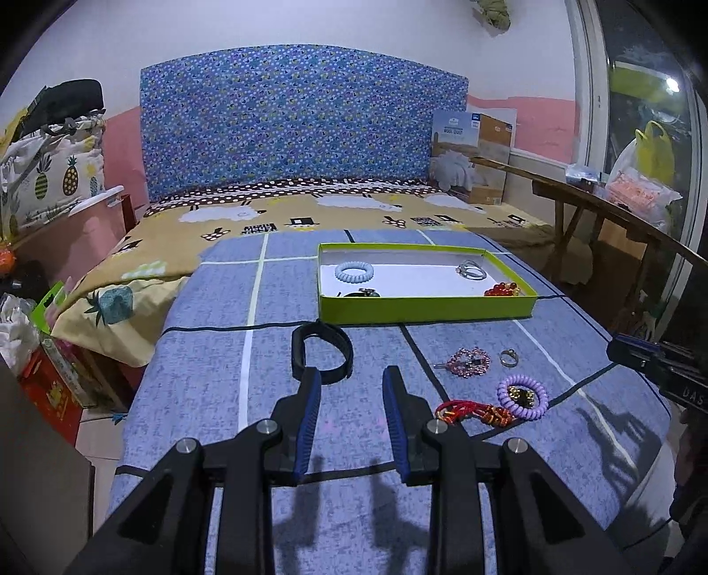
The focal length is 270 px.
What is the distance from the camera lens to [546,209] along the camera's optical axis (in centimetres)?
112.0

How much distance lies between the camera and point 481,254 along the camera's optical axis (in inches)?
16.41

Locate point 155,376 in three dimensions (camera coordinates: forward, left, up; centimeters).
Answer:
(19.3, 17.5, -6.5)

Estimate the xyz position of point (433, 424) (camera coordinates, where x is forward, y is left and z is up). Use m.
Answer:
(0.078, -0.027, -0.038)

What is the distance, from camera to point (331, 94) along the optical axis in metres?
1.139

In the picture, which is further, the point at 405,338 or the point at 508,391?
the point at 405,338

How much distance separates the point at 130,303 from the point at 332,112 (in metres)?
1.331

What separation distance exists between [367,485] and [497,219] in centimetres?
122.0

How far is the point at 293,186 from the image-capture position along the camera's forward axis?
1280 mm

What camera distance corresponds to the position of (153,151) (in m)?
0.986

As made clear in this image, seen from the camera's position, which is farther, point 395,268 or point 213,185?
point 213,185

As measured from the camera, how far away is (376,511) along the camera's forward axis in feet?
0.414

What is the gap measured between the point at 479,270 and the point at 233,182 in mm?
1326

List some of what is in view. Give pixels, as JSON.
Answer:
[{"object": "black band", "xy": [321, 351]}]

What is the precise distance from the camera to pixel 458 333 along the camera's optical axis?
27.6 cm

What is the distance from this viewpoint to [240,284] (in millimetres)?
341

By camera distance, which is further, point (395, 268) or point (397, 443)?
point (395, 268)

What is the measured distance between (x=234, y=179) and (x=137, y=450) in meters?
1.432
